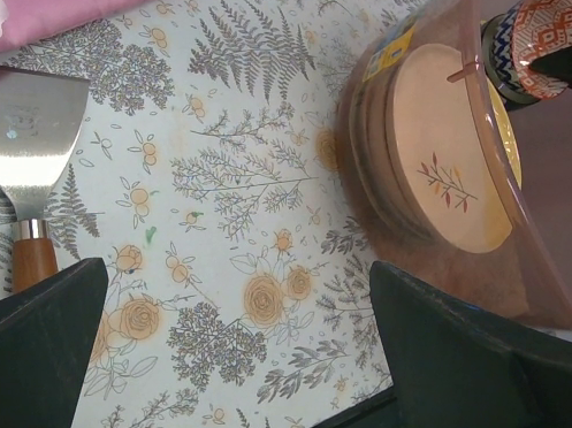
Would sliding the wooden handle at pixel [32, 262] a little leftward in the image bring it nearer to the small leaf motif at pixel [447, 180]? No.
If you counted objects on each side of the photo's vertical midline, which side's count, left or right, would leave out the wooden handle at pixel [32, 262]? Right.
Which way, left or right, should you tell someone standing behind the camera and facing the same way to turn so the small leaf motif at pixel [447, 180] is straight ahead? Right.
At a constant speed, which of the wooden handle at pixel [32, 262] or the small leaf motif at pixel [447, 180] would the camera reach later if heading straight for it? The small leaf motif.
